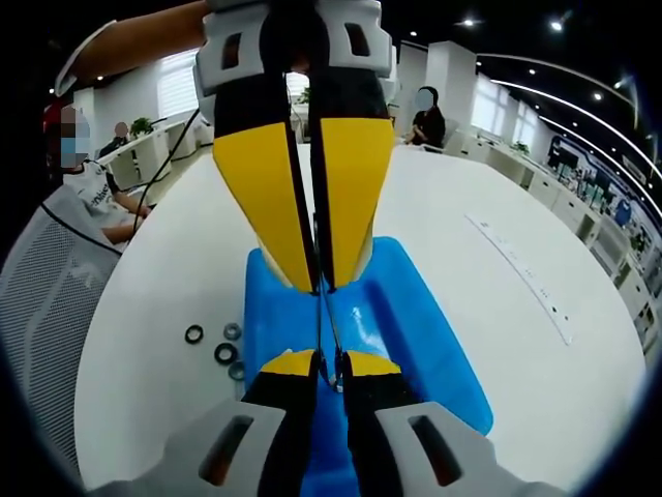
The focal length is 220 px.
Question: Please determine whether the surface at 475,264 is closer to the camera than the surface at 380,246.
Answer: no

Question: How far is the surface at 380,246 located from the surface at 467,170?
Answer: Around 66.0 cm, point to point.

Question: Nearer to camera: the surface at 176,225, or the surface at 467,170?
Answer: It's the surface at 176,225.

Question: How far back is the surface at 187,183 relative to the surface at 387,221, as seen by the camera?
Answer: About 8.0 cm further away.

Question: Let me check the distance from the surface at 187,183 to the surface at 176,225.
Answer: They're about 17.8 cm apart.

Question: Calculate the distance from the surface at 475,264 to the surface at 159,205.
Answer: Estimated: 53.2 cm.

